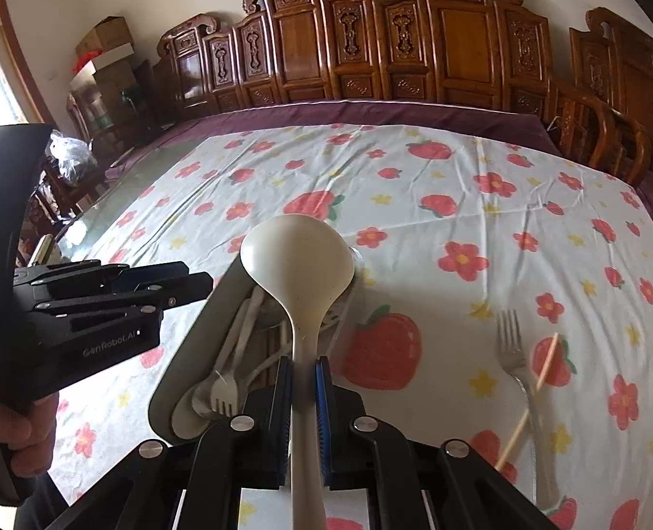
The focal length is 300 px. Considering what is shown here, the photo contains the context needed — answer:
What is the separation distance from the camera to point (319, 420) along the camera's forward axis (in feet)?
0.267

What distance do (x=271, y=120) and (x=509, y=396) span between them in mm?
1163

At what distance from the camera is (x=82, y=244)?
0.511 meters

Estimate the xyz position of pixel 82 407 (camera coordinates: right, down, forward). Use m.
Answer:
(-0.293, 0.165, 0.234)

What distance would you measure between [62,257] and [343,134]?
71.7 centimetres

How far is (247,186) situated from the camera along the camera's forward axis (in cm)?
47.8

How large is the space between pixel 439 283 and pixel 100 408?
0.396 meters

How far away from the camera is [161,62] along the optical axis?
1.307 metres

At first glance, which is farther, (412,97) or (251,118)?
(251,118)

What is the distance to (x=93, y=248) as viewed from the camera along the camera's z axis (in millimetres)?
476

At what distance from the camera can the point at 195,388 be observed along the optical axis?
22.7cm

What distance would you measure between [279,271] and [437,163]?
408 millimetres

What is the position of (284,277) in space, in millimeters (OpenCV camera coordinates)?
(-17, 5, 123)

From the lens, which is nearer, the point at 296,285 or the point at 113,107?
the point at 296,285

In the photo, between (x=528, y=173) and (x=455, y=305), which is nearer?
(x=455, y=305)

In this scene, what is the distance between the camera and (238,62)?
1189 mm

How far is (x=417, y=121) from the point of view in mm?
839

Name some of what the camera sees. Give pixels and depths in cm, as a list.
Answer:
- cream ladle (298, 263): 12.6 cm
- metal fork (516, 354): 21.3 cm
- loose chopstick (540, 378): 19.2 cm
